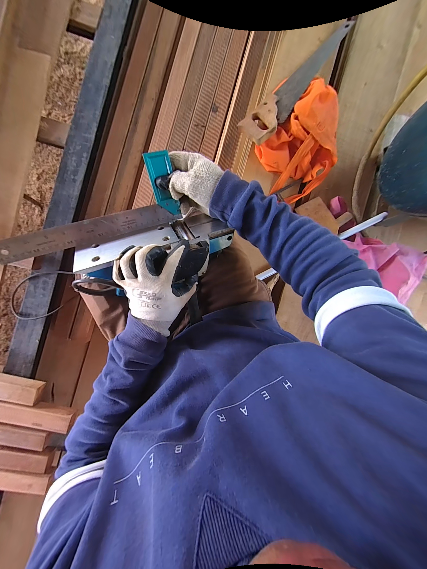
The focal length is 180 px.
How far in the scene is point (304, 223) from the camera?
28.9 cm

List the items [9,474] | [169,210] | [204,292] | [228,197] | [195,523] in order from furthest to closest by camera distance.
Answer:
[9,474] > [204,292] > [169,210] > [228,197] > [195,523]

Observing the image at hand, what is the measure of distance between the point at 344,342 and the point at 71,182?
101.7cm

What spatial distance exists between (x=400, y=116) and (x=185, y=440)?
112.3 centimetres

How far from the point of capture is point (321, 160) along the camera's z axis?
0.57m

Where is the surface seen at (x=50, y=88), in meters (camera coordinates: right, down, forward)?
(-1.381, -1.670, 1.569)

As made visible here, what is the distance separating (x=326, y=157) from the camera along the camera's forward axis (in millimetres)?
561

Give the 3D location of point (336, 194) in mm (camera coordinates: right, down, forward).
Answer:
(384, -280, 575)

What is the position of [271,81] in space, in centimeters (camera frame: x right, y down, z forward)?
(18.2, -63.4, 57.6)

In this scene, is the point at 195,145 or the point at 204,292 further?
the point at 195,145

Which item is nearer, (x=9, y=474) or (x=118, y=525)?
(x=118, y=525)

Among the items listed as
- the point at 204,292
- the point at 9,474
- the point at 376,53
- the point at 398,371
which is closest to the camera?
the point at 398,371

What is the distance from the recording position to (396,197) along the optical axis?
0.48 metres

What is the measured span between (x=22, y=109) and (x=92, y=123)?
23.4 centimetres

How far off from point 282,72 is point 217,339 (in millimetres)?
827

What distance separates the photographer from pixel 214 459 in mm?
156

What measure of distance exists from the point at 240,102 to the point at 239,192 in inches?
28.91

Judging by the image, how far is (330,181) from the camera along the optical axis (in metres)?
0.59

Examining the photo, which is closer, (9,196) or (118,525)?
(118,525)

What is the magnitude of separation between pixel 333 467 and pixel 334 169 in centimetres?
74.2

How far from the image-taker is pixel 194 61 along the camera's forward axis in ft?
2.77

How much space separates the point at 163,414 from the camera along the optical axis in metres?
0.26

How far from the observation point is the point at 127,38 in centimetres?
86.2
